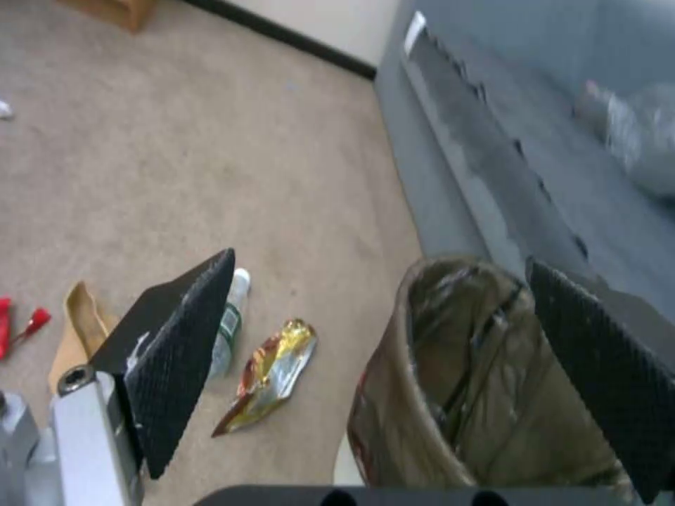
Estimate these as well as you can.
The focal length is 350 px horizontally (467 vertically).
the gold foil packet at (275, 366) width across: 7.3 cm
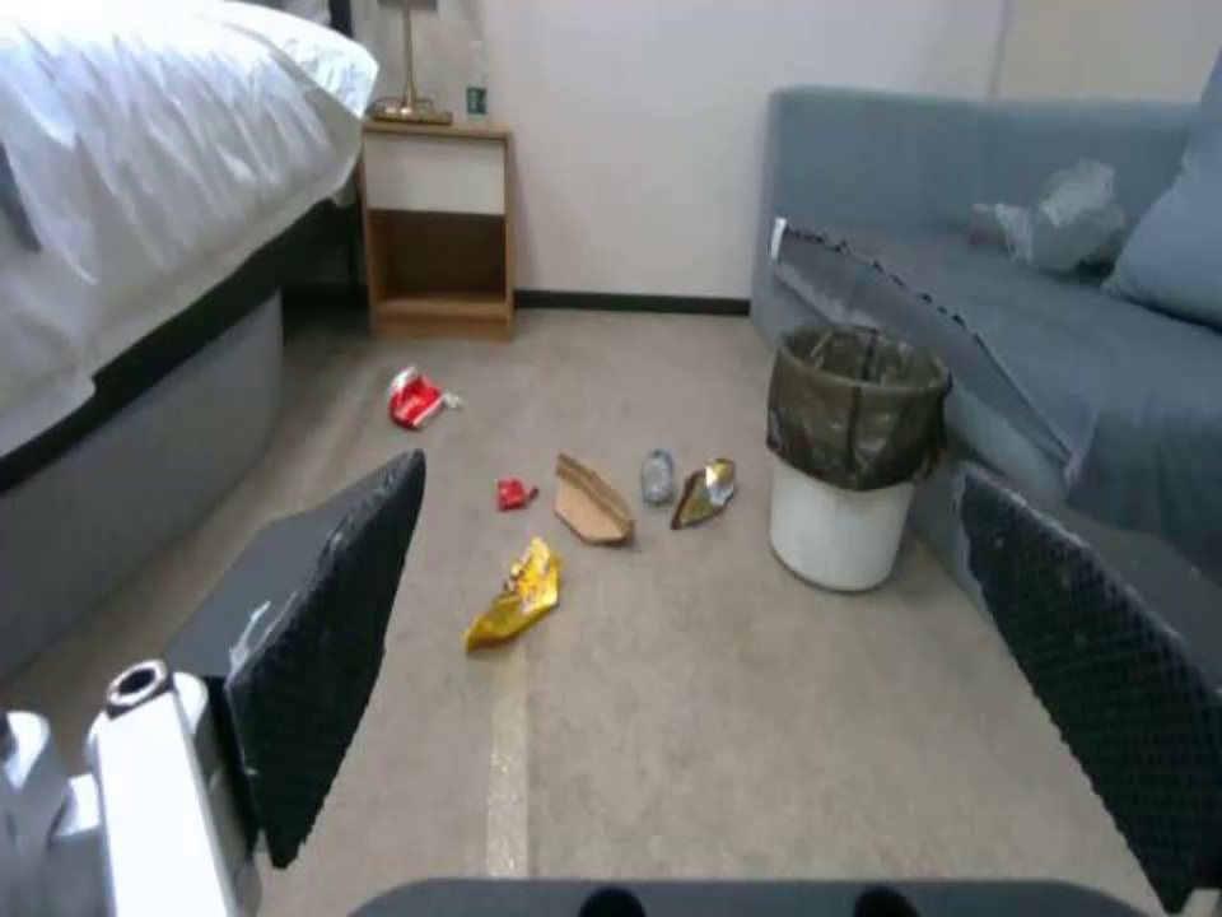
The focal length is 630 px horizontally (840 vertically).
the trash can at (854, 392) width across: 22.5 cm
